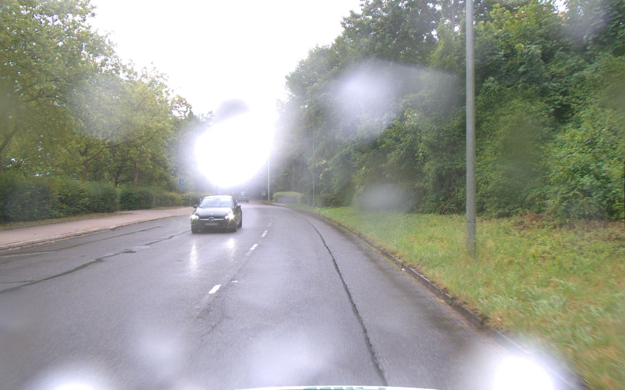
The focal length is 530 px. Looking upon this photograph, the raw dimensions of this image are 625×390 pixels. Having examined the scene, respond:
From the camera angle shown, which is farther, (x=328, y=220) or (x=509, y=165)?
(x=328, y=220)

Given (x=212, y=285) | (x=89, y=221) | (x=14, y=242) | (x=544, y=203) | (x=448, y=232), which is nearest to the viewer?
(x=212, y=285)

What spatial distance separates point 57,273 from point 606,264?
9655mm

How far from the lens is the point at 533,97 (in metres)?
19.0

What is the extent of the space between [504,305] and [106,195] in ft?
114

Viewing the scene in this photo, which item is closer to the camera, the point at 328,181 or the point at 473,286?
the point at 473,286

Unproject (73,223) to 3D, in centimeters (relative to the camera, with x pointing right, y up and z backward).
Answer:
(-1246, -154, -2685)

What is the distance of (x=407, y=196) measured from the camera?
92.6 feet

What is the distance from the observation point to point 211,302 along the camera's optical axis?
23.8 feet

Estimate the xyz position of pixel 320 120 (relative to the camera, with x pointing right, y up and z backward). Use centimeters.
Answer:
(26, 544, -4210)

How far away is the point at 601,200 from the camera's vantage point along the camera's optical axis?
40.2 feet

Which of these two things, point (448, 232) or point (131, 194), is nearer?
point (448, 232)

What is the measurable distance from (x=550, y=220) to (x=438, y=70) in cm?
878

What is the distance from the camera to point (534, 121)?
1826 cm

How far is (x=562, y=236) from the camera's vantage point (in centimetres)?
1000

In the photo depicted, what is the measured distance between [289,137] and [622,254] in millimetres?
50338

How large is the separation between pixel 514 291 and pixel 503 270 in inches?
82.7

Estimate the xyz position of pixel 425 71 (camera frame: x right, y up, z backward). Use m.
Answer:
(4.66, 4.95, -22.76)

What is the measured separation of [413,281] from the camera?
950 centimetres

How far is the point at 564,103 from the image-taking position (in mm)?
19296

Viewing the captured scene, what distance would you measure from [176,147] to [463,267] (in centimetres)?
4480

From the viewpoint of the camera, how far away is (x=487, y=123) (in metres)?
19.4

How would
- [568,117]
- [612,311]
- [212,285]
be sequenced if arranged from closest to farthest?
[612,311]
[212,285]
[568,117]
